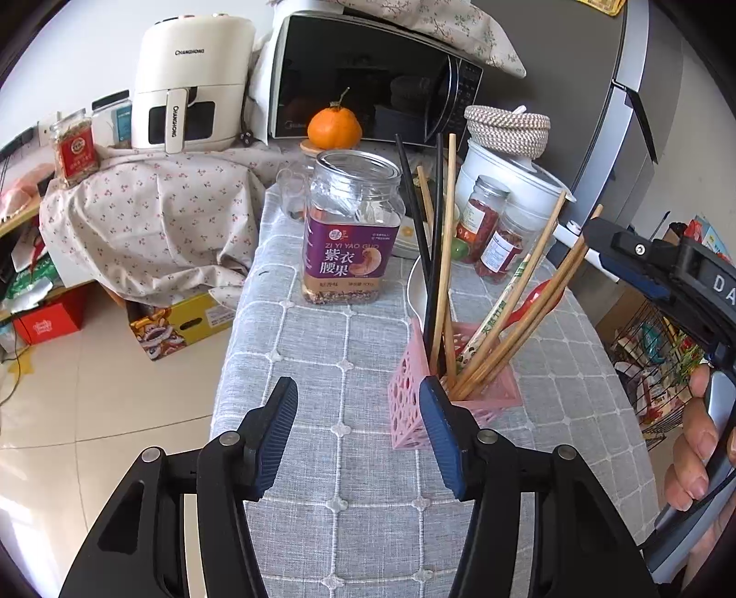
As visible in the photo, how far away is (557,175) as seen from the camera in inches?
20.80

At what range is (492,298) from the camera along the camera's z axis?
1.350ft

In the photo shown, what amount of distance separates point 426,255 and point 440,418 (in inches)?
4.67

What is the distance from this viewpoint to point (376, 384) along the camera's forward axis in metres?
0.278

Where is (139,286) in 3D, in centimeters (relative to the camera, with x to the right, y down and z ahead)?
(-43.7, -4.8, 43.4)

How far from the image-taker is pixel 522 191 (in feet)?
1.292

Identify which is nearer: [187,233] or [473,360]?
[473,360]

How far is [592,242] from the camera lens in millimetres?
118

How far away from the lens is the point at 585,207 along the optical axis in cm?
48.9

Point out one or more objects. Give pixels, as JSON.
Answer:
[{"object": "pink holder", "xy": [414, 405]}]

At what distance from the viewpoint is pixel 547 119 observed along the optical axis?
343 millimetres

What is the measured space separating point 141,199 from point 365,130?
44.7 centimetres

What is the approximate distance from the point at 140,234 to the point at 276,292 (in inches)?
12.97

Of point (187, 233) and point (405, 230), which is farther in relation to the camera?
point (187, 233)

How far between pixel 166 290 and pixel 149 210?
17.2cm

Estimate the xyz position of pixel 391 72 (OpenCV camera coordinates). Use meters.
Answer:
(0.060, -0.456, 0.397)

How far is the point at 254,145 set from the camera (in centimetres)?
47.2

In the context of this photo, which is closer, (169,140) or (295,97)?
(169,140)
